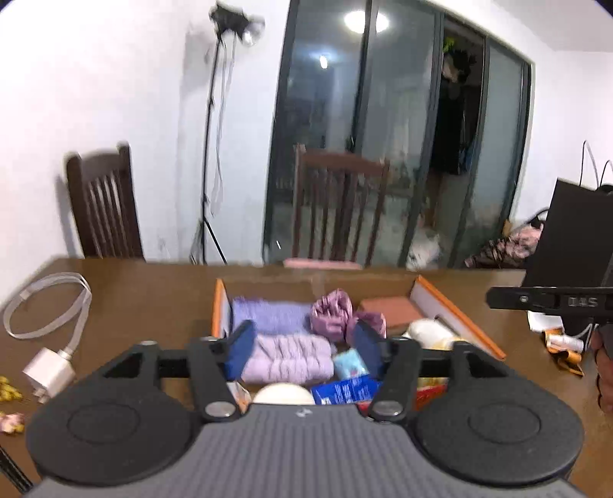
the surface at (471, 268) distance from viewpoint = 7.2 ft.
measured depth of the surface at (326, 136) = 6.1 ft.
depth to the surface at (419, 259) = 8.0 ft.
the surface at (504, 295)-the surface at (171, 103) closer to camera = The surface at (504, 295).
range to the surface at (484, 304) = 1.8 ft.
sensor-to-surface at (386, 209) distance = 7.1 ft.
